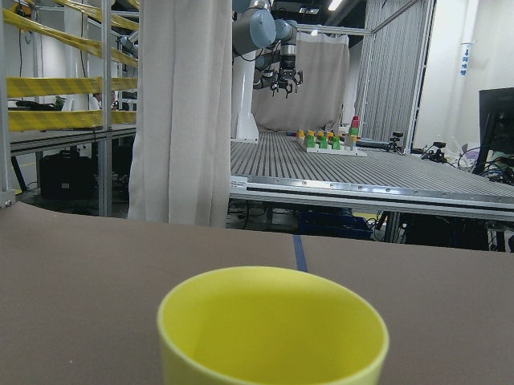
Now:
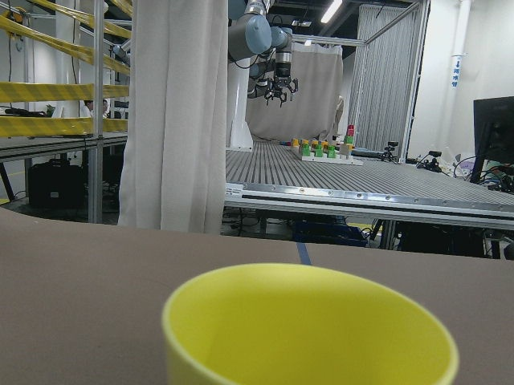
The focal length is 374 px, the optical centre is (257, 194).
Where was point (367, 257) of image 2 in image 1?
[362, 250]
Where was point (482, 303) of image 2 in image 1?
[458, 291]
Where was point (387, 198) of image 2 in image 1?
[387, 190]
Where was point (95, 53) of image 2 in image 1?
[103, 46]
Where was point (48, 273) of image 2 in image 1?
[69, 264]
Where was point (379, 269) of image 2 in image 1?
[368, 259]
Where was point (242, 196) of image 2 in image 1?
[247, 188]
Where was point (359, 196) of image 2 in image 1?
[360, 188]
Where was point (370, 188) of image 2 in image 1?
[372, 180]
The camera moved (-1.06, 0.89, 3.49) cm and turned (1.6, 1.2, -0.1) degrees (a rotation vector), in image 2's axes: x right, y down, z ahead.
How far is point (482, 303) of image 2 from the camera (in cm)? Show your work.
Same point in image 1: (458, 291)
Lens distortion: small
Without the rotation = (458, 291) rotated by (-1.6, -1.2, 0.1) degrees = (449, 301)
Parallax in x = 449 - 482 = -33 px
Pixels from centre = 449 - 257 = 192 px
Depth = (focal length × move right - pixels from centre × move ahead) / parallax = (374 × (-1.06) - 192 × 3.49) / (-33) = (-396.44 - 670.08) / (-33) = -1066.52 / (-33) = 32.3 cm
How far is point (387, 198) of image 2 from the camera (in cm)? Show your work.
Same point in image 1: (387, 190)
Lens distortion: small
Without the rotation = (387, 190) rotated by (-1.6, -1.2, 0.1) degrees = (378, 201)
Parallax in x = 378 - 387 = -9 px, too small to triangulate
Depth by eye ≈ 103.4 cm
